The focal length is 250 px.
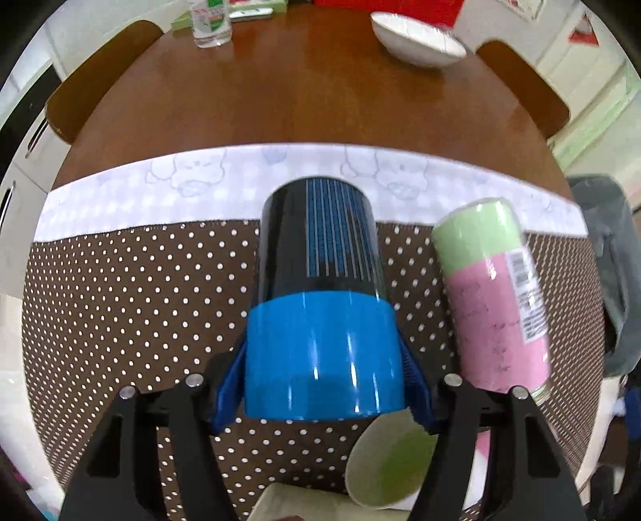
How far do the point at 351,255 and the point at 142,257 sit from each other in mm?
186

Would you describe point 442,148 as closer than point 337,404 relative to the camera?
No

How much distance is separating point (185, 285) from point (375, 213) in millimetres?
166

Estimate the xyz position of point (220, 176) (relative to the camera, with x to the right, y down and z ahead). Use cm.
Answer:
(-9.2, -8.2, 19.9)

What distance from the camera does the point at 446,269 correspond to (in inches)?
6.63

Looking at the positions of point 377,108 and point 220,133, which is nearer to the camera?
point 220,133

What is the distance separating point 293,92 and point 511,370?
1.127ft

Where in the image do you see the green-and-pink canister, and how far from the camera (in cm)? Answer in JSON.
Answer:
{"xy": [490, 296], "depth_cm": 13.3}

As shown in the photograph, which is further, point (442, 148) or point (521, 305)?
point (442, 148)

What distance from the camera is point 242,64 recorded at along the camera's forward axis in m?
0.257

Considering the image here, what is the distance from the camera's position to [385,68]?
0.915 ft

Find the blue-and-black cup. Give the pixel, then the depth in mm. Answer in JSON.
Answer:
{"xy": [320, 304], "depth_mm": 85}

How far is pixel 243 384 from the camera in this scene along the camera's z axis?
91 millimetres

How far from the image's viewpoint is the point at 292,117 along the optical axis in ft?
0.743

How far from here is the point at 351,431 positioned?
155 mm

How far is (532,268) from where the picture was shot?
13.0cm

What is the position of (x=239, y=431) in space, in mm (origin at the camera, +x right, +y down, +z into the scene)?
(-62, 123, 148)

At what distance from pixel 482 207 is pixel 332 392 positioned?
0.151 meters

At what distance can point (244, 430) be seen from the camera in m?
0.149
